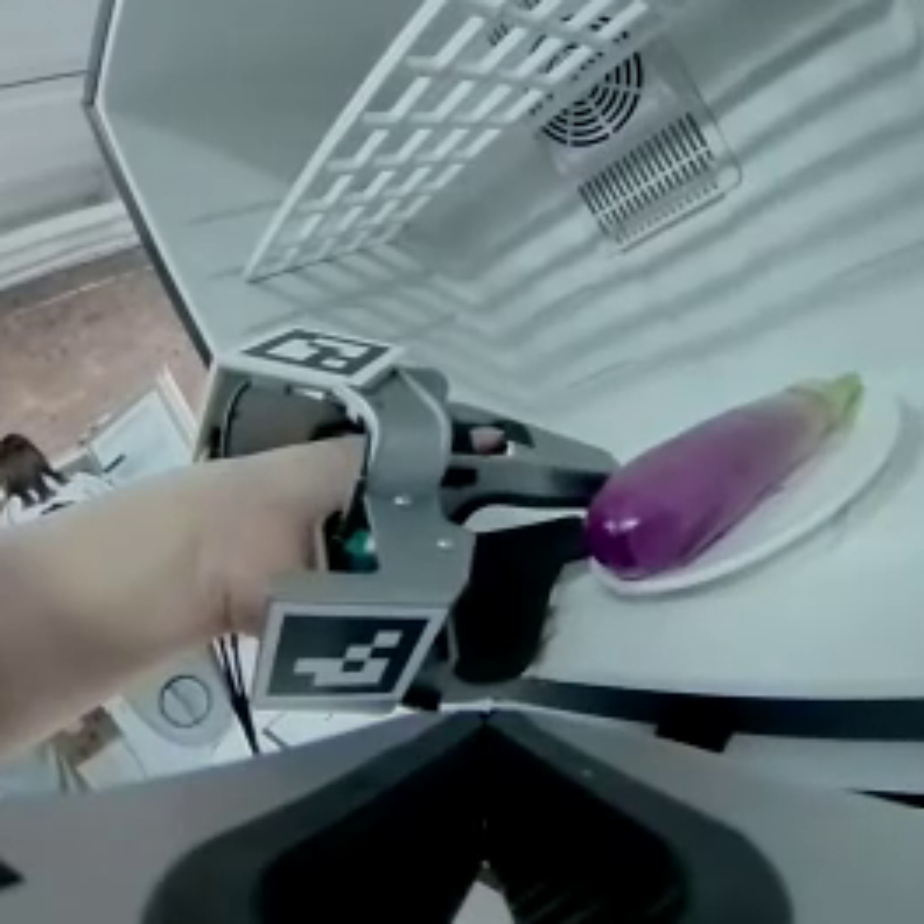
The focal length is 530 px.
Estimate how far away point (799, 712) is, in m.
0.16
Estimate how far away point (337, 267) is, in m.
0.35
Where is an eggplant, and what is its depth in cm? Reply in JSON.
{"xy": [705, 477], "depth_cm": 21.0}
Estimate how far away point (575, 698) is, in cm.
23.2
